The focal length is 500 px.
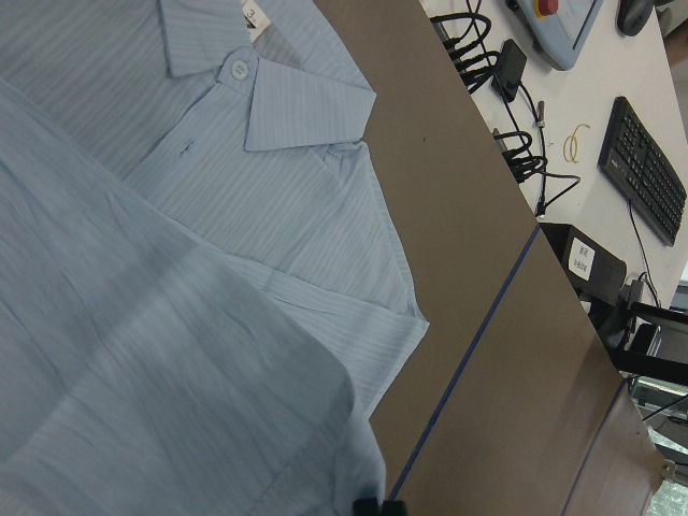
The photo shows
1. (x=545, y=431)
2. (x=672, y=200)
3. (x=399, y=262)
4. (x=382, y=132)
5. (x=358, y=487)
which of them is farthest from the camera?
(x=672, y=200)

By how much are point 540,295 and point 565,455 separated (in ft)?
0.922

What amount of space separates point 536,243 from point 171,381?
1.567 ft

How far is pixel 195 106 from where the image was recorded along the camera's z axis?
31.8 cm

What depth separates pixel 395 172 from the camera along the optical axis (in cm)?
44.5

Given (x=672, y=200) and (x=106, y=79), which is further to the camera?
(x=672, y=200)

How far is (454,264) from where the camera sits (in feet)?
1.690

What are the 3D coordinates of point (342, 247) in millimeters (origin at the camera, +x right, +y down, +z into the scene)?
(-2, -11, 414)

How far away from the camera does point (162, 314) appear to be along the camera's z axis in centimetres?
30.0

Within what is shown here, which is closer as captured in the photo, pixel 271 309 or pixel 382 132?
pixel 271 309

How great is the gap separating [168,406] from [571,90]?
813 millimetres

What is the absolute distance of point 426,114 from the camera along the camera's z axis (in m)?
0.462

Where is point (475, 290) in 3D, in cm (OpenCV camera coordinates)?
(14.3, 3.2, 54.6)

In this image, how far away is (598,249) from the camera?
0.812m

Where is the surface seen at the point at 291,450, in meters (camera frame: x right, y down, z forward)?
(-0.026, 0.094, 0.248)

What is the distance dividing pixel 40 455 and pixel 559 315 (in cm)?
61.2

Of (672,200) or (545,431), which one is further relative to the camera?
(672,200)

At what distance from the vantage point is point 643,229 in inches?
43.39

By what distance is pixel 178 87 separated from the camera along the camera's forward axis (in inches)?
12.27

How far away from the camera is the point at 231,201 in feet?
1.129

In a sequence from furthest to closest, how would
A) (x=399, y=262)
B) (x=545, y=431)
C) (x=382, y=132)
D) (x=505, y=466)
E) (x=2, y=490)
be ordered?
(x=545, y=431) → (x=505, y=466) → (x=399, y=262) → (x=382, y=132) → (x=2, y=490)

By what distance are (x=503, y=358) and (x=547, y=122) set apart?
412 mm

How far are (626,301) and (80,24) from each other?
3.252 feet
